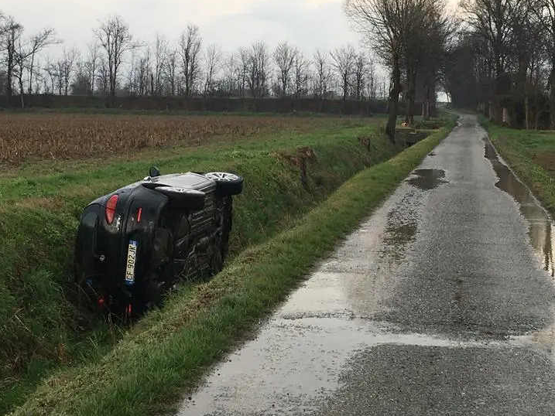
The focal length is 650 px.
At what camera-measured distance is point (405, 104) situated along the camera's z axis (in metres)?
61.6

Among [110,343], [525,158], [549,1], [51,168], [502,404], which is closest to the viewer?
[502,404]

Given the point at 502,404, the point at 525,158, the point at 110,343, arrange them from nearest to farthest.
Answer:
the point at 502,404 < the point at 110,343 < the point at 525,158

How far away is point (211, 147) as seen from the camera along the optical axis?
99.9 feet

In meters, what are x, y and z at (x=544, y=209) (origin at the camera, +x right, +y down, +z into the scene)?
(6.09, 0.03, 14.63)

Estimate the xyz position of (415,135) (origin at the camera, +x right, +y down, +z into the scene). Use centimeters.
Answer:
(981, -516, 4610)

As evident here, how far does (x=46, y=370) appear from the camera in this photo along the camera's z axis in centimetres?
679

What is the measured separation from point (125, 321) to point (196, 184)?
2044mm

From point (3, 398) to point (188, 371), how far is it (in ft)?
6.95

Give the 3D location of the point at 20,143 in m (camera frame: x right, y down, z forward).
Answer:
(-9.79, -2.46, 25.29)

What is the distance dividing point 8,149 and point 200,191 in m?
16.4

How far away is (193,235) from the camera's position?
843 centimetres

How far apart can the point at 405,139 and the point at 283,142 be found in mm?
17013

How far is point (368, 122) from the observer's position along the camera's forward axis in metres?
62.5

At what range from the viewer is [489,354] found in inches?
224

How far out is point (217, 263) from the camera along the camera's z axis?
9701mm

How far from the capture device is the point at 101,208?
753 centimetres

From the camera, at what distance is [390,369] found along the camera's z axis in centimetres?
531

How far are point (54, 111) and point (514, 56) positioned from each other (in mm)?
53868

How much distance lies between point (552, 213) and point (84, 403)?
1202cm

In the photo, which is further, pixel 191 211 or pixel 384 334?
pixel 191 211

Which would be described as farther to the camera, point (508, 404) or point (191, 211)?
point (191, 211)

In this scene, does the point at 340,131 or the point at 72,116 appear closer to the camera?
the point at 340,131
